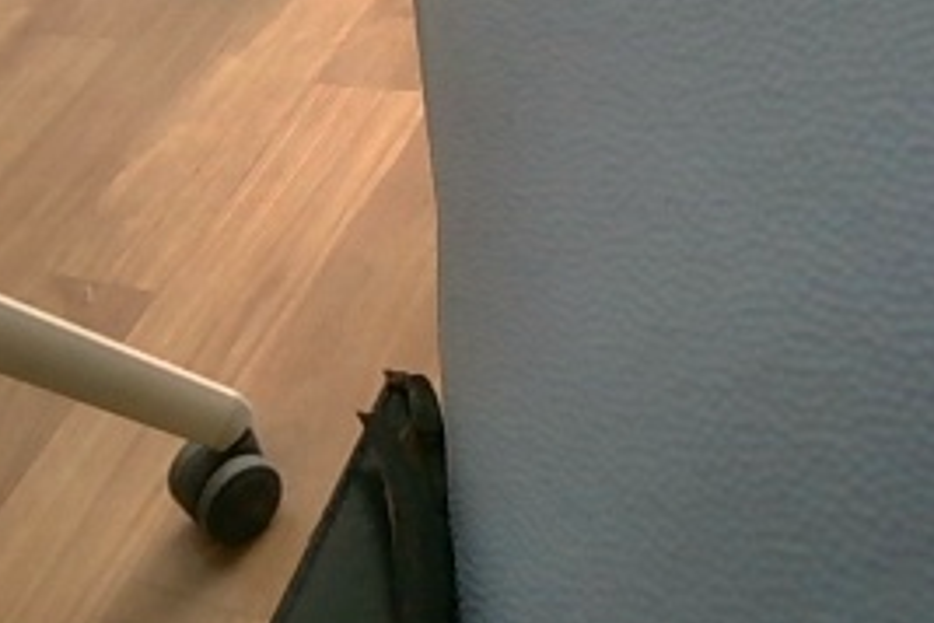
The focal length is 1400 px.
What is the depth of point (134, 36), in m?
1.23
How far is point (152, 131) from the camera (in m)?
1.10
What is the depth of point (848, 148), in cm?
6.3
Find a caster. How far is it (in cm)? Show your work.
Location: (222, 484)
Edge pixels: (200, 446), (258, 537)
Size in pixels = √((258 − 200)² + (537 − 446)²) = 108 px
Actual size ≈ 5.8 cm
Distance from the camera = focal length × actual size / size in pixels = 1400 × 5.8 / 108 = 75.2 cm
